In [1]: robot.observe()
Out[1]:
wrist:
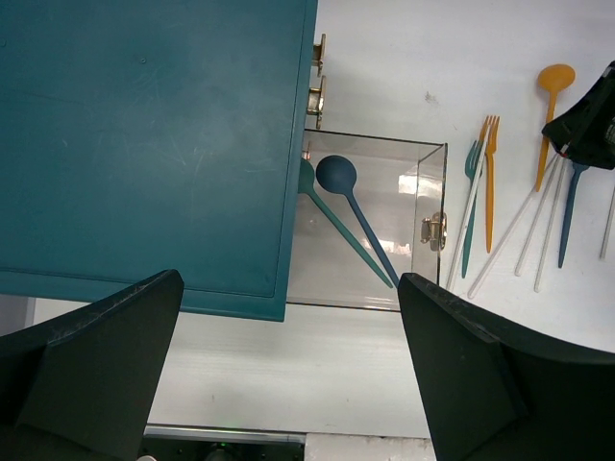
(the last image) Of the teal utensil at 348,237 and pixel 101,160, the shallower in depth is pixel 101,160.
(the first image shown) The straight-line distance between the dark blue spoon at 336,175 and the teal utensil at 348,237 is 0.065 metres.
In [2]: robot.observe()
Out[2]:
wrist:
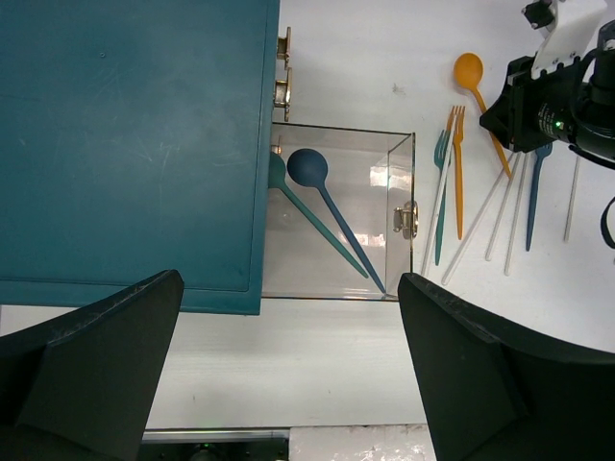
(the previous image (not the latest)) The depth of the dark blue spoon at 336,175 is 0.383 metres.
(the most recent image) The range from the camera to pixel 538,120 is 0.382 metres.
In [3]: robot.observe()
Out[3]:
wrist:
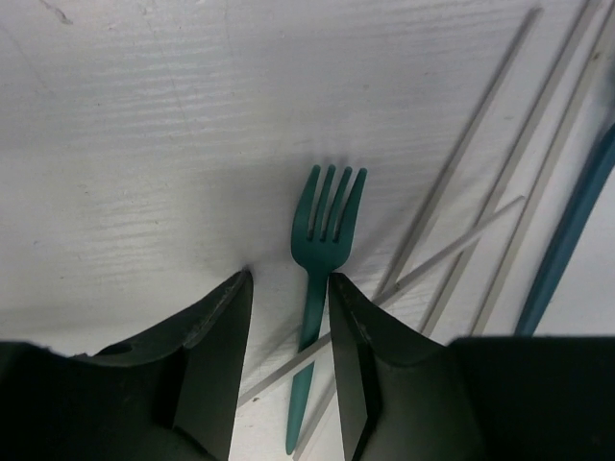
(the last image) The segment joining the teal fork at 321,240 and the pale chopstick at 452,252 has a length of 0.053 metres.
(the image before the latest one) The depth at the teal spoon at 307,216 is 0.397 metres.
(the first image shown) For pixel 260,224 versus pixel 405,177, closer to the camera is pixel 260,224.
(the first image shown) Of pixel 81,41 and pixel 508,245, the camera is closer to pixel 81,41.
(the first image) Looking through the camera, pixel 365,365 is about 0.467 metres away.
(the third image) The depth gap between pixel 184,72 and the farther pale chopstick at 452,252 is 0.040 metres.
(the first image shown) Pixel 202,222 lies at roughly 0.245 metres from the camera.
